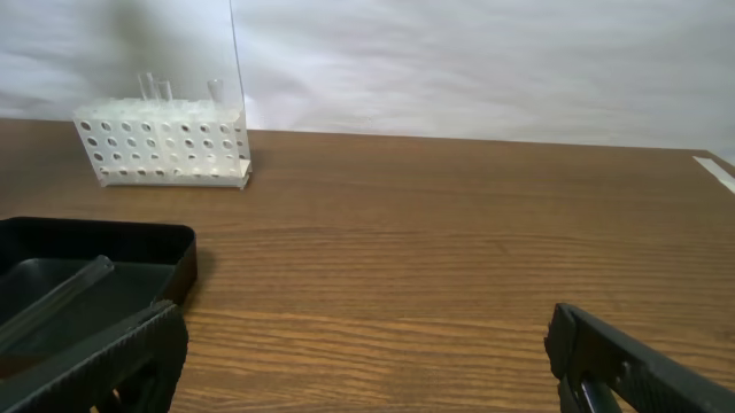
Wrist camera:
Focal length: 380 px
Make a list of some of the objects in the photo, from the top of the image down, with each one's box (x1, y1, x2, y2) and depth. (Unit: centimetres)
1. clear test tube: [138, 72, 158, 101], 58.3 cm
2. white test tube rack: [74, 73, 252, 188], 43.1 cm
3. clear test tube: [207, 79, 224, 108], 58.6 cm
4. clear test tube: [156, 80, 172, 103], 58.5 cm
5. black plastic tray: [0, 218, 198, 377], 35.0 cm

